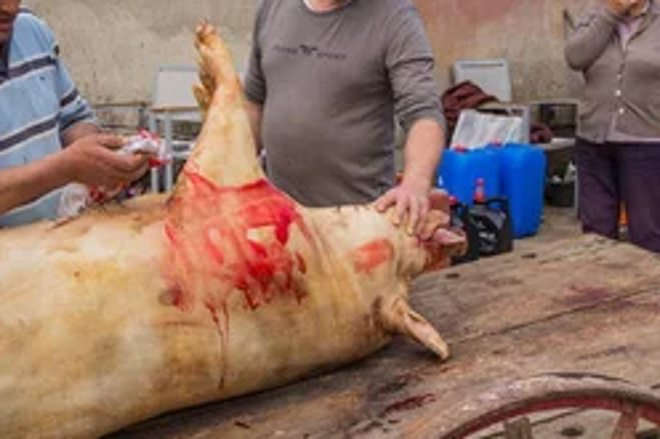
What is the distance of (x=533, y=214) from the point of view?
6.26m

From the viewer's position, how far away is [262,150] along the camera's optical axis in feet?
11.2

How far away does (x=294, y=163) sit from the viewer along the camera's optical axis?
10.3ft

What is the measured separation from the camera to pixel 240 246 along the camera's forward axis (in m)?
2.02

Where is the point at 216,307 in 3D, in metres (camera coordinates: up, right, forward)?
(-0.17, -0.22, 1.97)

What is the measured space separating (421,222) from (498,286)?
0.52m

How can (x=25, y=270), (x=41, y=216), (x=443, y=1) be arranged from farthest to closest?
(x=443, y=1) → (x=41, y=216) → (x=25, y=270)

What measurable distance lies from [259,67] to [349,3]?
417mm

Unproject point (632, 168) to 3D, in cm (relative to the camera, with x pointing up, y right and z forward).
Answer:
(22, 133, 460)

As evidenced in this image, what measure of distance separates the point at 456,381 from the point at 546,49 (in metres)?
5.83

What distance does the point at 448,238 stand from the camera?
239 cm

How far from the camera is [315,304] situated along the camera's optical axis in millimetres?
2116

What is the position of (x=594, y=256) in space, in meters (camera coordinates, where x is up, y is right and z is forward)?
(-0.11, 0.77, 3.05)

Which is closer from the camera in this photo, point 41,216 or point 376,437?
point 376,437

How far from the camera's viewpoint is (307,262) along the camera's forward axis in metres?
2.12

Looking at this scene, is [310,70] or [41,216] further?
[310,70]

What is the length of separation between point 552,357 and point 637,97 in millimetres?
2555

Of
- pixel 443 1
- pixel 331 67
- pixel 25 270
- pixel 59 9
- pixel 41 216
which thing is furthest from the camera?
pixel 59 9

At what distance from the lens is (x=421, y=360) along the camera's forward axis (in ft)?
7.51

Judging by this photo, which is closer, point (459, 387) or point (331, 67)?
point (459, 387)

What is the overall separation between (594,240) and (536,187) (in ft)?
10.0

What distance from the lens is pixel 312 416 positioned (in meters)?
2.00

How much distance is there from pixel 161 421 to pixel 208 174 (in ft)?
1.70
